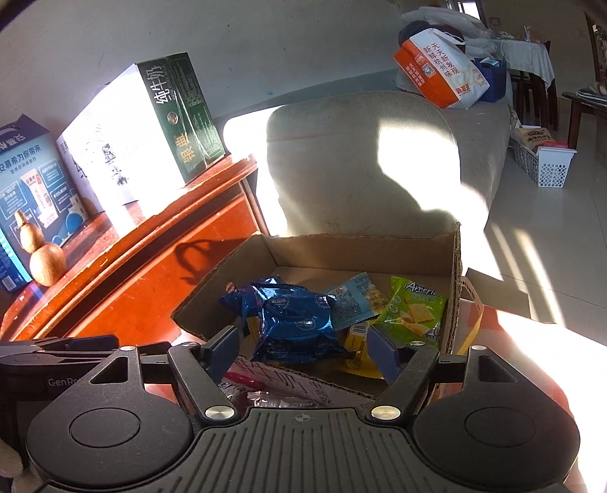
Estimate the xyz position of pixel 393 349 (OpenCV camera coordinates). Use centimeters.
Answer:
(3.3, 3.2, 9.8)

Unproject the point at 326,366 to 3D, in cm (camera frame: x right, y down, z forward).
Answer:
(2.2, 10.0, 25.9)

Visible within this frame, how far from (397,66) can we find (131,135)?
166.1 cm

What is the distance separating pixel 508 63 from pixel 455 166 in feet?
6.992

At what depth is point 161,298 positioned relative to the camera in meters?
0.366

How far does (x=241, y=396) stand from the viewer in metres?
0.258

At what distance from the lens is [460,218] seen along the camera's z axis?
0.959 ft

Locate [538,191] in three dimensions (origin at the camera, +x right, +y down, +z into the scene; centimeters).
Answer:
(107.3, -32.8, 93.4)

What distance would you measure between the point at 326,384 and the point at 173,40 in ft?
2.953

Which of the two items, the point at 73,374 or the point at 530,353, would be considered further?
the point at 530,353

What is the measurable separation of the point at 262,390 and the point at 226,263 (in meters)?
0.183

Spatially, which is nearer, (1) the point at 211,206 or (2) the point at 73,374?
(2) the point at 73,374

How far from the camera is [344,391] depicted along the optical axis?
7.68 inches

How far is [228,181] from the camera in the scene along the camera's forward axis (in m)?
0.393

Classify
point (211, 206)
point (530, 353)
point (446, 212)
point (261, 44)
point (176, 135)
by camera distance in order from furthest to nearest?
point (261, 44) > point (211, 206) > point (176, 135) > point (446, 212) > point (530, 353)

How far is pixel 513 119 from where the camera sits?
3.344 feet

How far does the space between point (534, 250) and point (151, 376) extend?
1031mm

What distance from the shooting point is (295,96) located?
2.988 ft

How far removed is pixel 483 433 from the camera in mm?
43

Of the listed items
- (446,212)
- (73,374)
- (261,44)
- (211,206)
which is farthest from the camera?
(261,44)

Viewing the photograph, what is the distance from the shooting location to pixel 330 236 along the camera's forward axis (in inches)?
14.75

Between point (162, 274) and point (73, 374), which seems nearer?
point (73, 374)

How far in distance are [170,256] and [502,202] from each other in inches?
46.86
